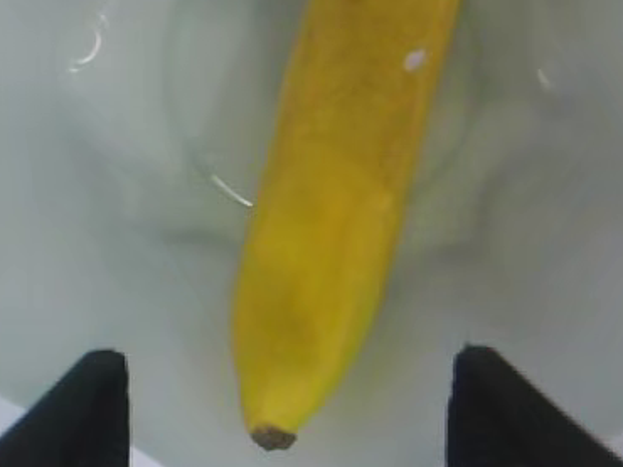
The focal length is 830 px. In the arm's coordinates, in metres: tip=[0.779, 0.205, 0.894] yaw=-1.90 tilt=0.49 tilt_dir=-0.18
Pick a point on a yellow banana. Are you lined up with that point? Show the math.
Yellow banana: at (366, 61)
Going straight down, the gripper lands at: (302, 374)
Error right in the picture ≈ 0.014 m
Error up in the picture ≈ 0.068 m
Picture right, in the arm's axes = (cos(yaw), sin(yaw)) = (cos(-1.90), sin(-1.90)) = (-0.323, -0.946)
Picture up, in the arm's axes = (-sin(yaw), cos(yaw)) = (0.946, -0.323)
Move = error right × picture right + error up × picture up = 0.014 × (-0.323, -0.946) + 0.068 × (0.946, -0.323) = (0.060, -0.035) m
New position = tip + move = (0.779, 0.205) + (0.060, -0.035) = (0.839, 0.170) m
Distance to move = √(0.060² + (-0.035)²) = 0.069 m
Lined up (within 0.02 m)? 0.069 ≥ 0.02, so no
